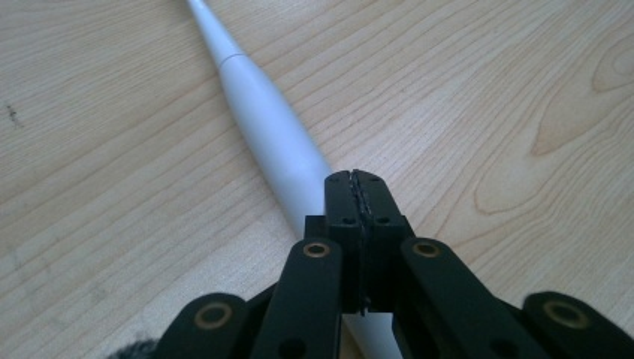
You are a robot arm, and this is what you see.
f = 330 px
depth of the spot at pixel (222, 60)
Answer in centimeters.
15.5

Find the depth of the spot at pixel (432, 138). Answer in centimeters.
15.6

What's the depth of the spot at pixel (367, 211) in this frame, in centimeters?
8.5

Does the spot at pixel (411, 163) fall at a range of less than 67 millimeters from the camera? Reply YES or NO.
NO.

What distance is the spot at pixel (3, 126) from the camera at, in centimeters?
15.2

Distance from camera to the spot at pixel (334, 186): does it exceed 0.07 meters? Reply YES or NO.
YES.

